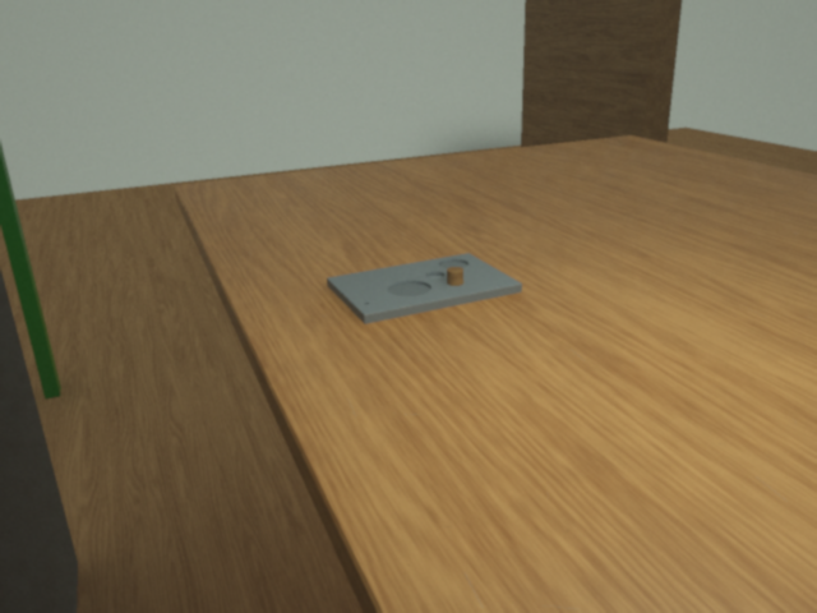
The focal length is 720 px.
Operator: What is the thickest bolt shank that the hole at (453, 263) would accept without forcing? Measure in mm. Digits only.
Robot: 35
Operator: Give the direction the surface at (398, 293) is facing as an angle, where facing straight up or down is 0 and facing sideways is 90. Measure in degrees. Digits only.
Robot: 6
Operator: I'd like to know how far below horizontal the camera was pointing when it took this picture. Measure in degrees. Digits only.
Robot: 22
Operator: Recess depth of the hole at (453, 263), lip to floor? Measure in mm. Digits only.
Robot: 4
